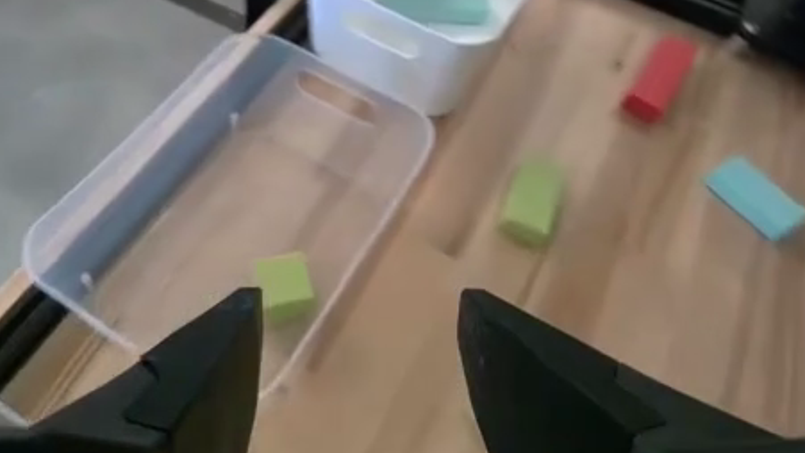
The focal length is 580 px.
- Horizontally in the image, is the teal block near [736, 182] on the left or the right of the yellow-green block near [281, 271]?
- Right.
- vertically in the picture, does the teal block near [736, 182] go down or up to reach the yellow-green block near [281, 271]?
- Down.
